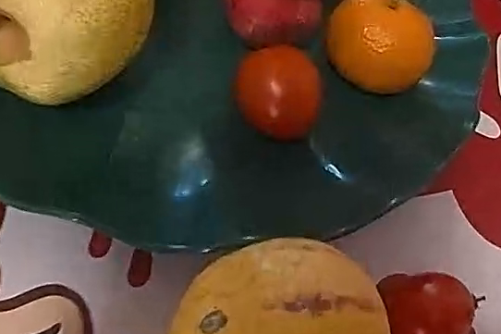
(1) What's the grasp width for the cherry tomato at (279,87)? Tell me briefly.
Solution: Best guess: 28 mm.
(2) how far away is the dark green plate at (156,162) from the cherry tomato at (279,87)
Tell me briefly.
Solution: Roughly 44 mm in a straight line.
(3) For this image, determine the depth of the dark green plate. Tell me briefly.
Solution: It's 173 mm away.
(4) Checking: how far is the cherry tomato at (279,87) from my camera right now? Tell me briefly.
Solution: 172 mm.
